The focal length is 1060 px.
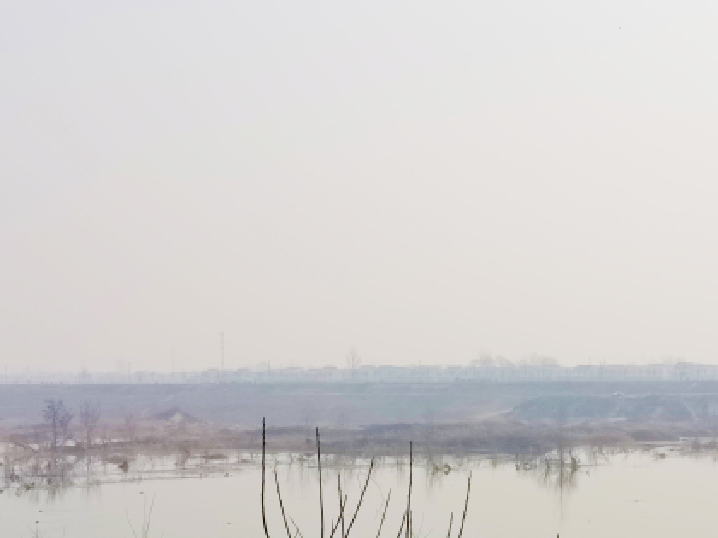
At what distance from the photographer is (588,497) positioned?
2752cm

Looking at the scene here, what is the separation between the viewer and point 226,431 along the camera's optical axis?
148ft

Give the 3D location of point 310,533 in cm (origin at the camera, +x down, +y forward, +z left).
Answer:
(503, 1959, 91)

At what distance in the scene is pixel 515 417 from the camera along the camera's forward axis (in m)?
52.5

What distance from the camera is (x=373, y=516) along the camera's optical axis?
2444cm

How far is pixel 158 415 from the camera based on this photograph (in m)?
51.2

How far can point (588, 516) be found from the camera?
80.0 feet

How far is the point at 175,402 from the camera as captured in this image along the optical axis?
189 ft

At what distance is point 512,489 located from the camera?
1136 inches

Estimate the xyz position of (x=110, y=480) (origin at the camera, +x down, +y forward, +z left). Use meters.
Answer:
(6.45, 31.82, 7.43)

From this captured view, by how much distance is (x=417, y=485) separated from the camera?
29.2m
